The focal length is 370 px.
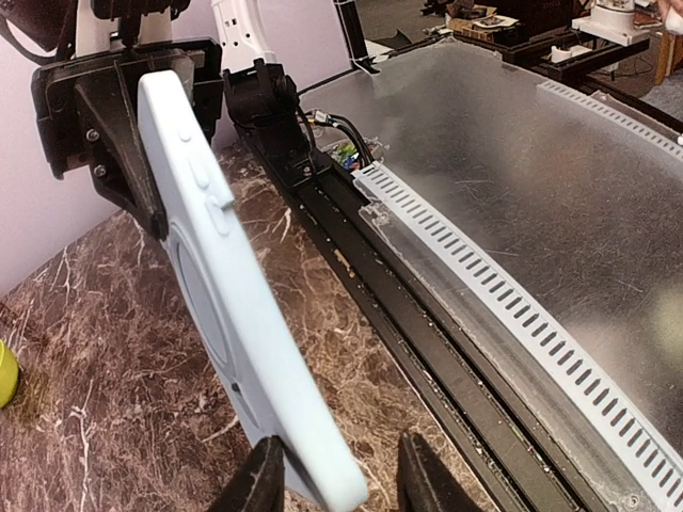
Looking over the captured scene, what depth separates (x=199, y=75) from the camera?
171 millimetres

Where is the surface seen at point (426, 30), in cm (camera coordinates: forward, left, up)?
(310.5, -93.9, 227.1)

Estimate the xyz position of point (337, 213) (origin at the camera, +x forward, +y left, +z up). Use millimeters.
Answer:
(422, -6, 50)

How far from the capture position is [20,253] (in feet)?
1.993

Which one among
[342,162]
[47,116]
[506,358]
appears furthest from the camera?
[342,162]

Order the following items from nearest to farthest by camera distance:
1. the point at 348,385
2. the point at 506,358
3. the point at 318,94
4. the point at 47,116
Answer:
the point at 47,116
the point at 506,358
the point at 348,385
the point at 318,94

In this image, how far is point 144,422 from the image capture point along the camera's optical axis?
30.0 centimetres

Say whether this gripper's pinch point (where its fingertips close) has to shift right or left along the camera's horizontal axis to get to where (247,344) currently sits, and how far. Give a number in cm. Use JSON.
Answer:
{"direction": "left", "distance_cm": 2.3}

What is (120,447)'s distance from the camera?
0.286 metres

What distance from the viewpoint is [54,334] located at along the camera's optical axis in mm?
424

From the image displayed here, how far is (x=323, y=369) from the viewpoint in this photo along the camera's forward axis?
0.971 feet

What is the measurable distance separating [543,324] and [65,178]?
794 millimetres

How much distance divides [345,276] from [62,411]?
1.236ft

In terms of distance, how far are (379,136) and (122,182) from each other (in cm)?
41.7

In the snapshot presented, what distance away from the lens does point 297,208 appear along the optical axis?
44.8 cm

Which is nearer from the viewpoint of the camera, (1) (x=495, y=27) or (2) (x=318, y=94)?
(2) (x=318, y=94)

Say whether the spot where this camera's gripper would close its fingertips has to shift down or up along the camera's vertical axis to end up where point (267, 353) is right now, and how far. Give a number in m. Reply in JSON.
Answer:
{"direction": "up", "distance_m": 0.031}

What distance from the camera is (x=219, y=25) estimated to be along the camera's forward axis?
38.1 centimetres

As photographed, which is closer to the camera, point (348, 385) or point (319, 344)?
point (348, 385)

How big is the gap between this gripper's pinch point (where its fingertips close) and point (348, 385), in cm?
19.5

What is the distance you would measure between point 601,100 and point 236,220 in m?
0.617

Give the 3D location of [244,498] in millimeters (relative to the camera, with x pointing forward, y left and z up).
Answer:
(61, 18, -48)

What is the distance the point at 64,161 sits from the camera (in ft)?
0.486

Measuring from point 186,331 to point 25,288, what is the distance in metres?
0.484

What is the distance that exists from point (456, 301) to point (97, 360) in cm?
40.5

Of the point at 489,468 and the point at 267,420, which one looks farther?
the point at 489,468

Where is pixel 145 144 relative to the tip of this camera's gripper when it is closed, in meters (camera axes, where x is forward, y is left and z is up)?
(0.021, 0.068, 0.094)
